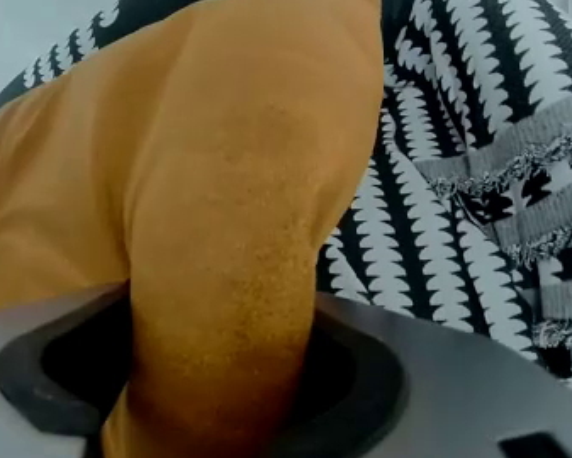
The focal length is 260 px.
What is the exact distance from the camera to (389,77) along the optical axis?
398 mm

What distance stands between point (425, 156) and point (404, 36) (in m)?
0.183

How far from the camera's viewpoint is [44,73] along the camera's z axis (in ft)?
0.972

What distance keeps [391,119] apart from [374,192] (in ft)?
0.461

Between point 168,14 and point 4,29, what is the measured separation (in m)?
0.420

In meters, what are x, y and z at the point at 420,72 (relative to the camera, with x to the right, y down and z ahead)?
(0.229, -0.226, 0.363)

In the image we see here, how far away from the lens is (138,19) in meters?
0.262

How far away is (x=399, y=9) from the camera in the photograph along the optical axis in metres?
0.297

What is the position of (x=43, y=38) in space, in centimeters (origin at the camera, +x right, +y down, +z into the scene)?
(-47.7, -37.3, 26.5)

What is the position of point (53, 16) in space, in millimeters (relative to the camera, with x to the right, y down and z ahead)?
(-418, -390, 235)

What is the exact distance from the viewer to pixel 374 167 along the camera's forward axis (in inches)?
14.50

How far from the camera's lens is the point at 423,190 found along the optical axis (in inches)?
13.34

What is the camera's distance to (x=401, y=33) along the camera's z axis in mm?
329

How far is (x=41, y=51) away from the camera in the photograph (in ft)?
0.946

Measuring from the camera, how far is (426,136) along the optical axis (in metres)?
0.370

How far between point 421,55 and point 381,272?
31.2cm
